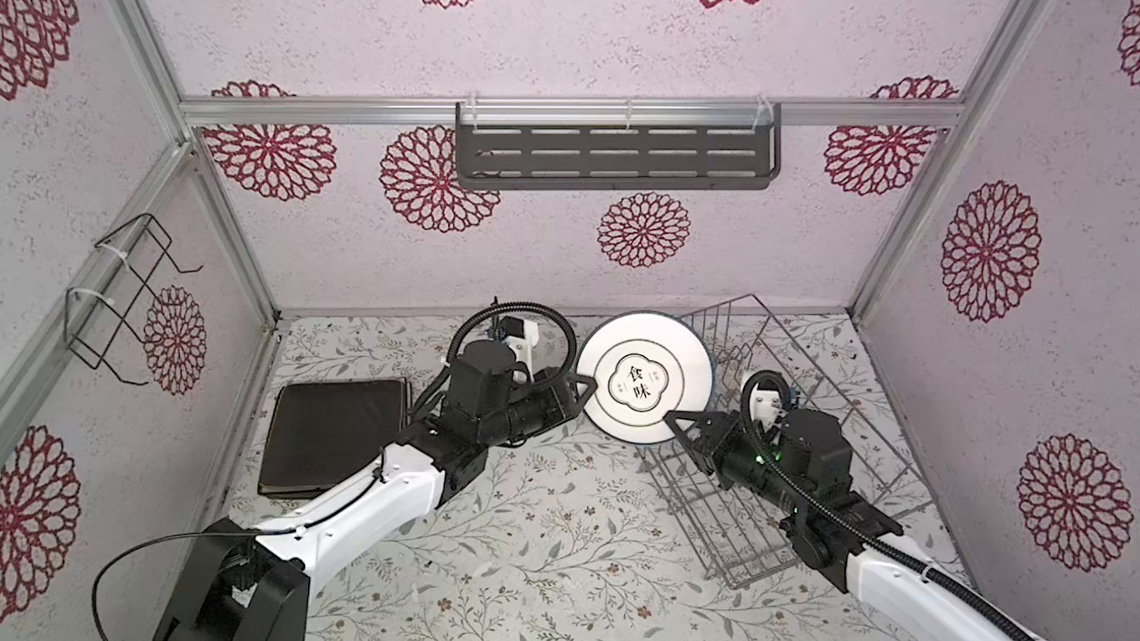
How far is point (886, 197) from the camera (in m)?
1.089
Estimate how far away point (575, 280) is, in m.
1.231
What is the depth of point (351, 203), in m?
1.082
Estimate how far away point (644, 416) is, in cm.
80.5
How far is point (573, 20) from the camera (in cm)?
86.0
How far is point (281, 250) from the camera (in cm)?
115.6
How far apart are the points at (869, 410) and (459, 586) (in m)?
0.764
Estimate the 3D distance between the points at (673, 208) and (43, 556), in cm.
102.9
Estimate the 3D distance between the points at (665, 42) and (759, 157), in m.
0.221
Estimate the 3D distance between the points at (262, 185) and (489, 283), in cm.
43.4
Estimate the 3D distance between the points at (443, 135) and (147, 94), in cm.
42.1
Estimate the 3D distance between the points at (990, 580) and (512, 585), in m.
0.725
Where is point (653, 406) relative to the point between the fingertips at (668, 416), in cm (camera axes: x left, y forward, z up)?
1.8, 0.4, 1.2
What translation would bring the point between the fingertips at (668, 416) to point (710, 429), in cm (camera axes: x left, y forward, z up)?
-3.8, -6.2, -1.1
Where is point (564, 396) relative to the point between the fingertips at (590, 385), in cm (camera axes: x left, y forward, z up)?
3.7, -7.1, -1.1
